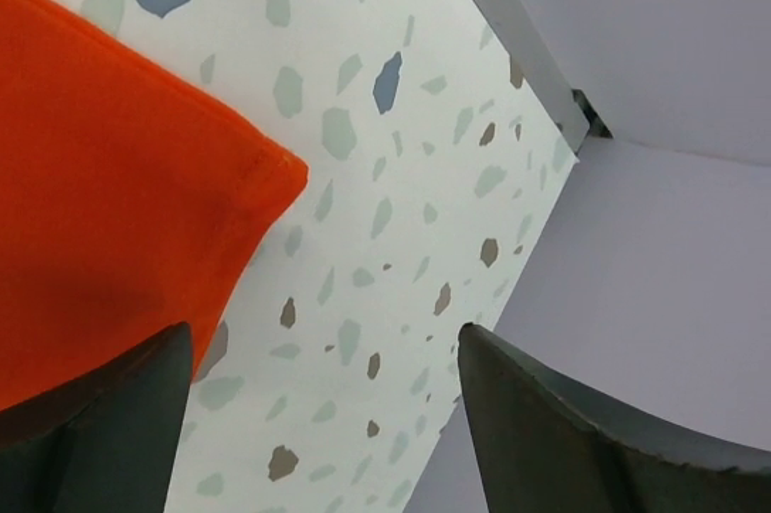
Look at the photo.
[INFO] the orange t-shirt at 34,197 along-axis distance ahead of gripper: 0.6 inches
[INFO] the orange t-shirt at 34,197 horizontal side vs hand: left
